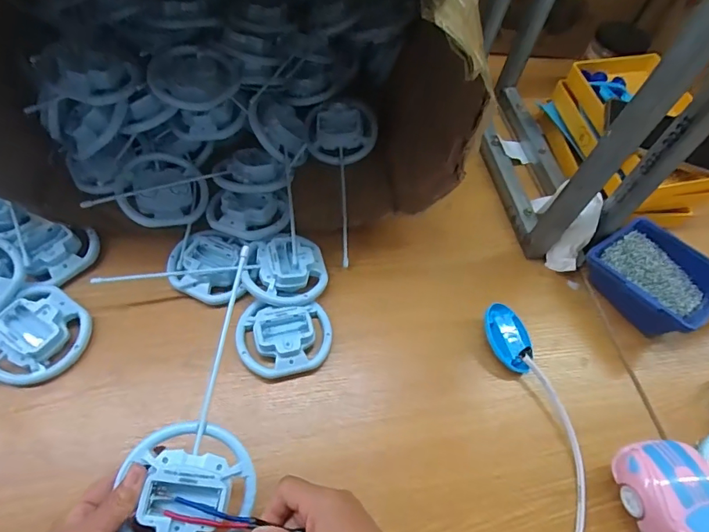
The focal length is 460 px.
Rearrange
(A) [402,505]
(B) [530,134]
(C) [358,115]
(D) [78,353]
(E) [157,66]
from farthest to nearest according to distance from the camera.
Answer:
1. (B) [530,134]
2. (C) [358,115]
3. (E) [157,66]
4. (D) [78,353]
5. (A) [402,505]

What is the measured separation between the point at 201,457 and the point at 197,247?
265 mm

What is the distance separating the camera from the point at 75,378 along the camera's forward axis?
1.570ft

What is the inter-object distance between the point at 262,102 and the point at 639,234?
512 mm

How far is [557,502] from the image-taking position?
0.452 m

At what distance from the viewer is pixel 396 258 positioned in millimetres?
594

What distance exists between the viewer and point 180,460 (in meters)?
0.352

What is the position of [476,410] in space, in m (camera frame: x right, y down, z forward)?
(0.132, 0.156, 0.495)

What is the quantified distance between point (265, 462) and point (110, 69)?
0.470m

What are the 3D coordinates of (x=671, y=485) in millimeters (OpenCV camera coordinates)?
(285, 198, 411)

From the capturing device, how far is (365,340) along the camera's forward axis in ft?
1.746

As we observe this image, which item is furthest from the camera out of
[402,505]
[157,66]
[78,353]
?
[157,66]

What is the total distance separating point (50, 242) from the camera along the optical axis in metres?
0.534

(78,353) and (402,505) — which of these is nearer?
(402,505)

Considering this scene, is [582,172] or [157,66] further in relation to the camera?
[157,66]

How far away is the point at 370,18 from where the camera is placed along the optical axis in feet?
2.119

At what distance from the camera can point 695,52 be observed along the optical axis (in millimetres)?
361

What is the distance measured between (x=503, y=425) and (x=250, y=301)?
1.034ft

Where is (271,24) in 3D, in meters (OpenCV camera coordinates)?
(-0.110, -0.320, 0.604)

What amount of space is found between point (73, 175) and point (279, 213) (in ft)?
0.881

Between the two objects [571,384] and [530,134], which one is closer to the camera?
[571,384]

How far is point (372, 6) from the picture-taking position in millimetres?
641

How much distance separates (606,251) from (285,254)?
0.396 m
